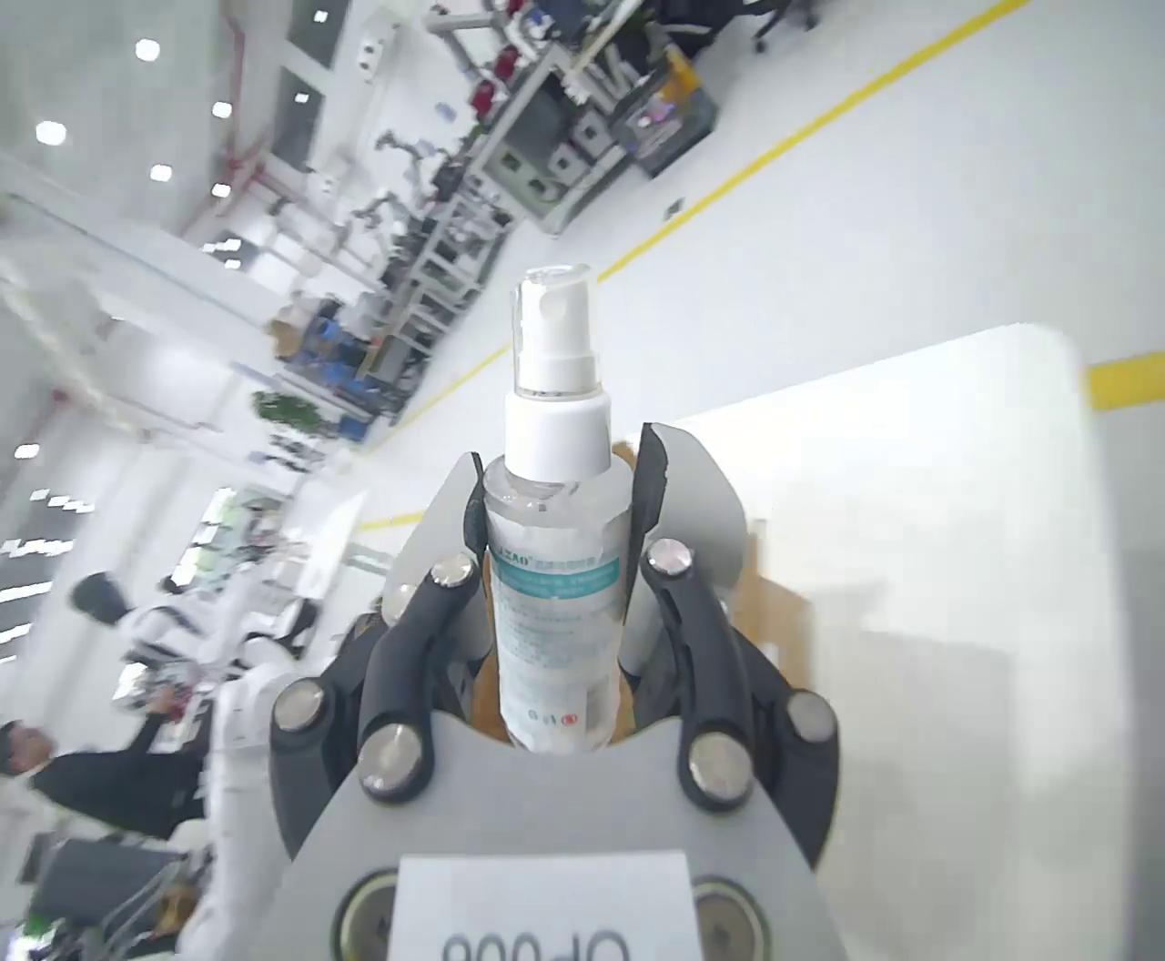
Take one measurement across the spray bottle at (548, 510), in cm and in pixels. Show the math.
Actual size: about 3.5 cm
Edges: (487, 510), (629, 510)
Size in pixels = 629 - 487 = 142 px
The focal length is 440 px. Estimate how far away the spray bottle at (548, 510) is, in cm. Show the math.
Depth = focal length * actual size / size in pixels = 440 * 3.5 / 142 = 10.8 cm
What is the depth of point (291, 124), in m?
5.279
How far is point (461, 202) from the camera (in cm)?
481.4
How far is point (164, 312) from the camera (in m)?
4.564
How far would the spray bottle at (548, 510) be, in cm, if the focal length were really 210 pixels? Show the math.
Depth = focal length * actual size / size in pixels = 210 * 3.5 / 142 = 5.2 cm
